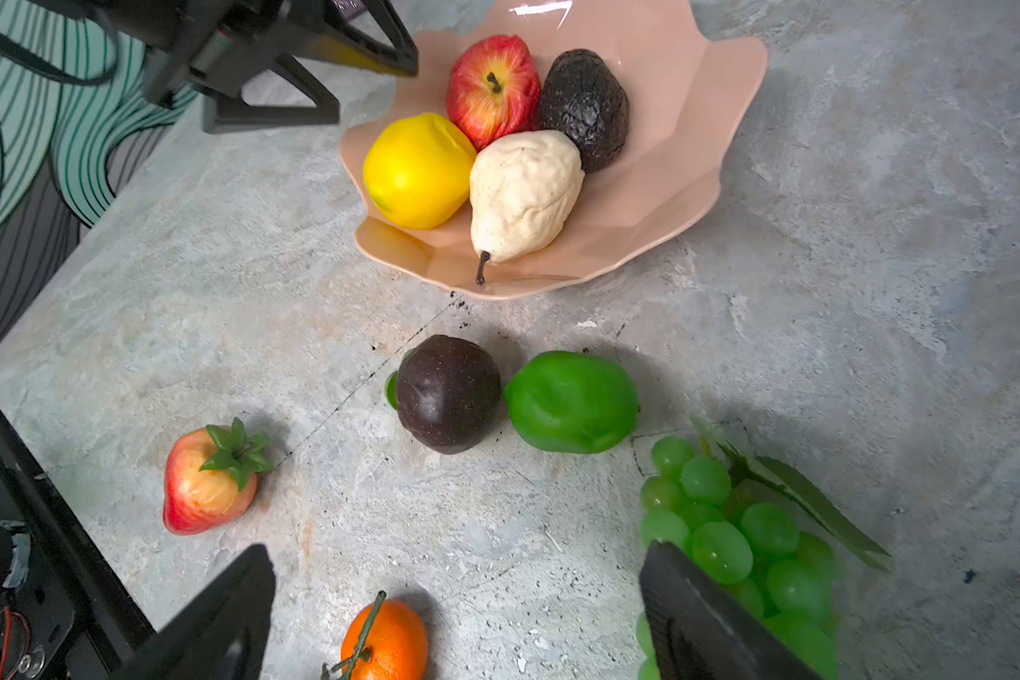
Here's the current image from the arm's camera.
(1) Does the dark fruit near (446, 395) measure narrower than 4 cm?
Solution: nope
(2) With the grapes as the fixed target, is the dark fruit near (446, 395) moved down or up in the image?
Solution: down
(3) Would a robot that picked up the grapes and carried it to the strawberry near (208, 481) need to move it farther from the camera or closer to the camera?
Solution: farther
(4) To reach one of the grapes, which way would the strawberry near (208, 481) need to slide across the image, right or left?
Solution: right
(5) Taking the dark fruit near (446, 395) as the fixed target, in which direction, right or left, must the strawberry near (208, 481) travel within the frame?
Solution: right
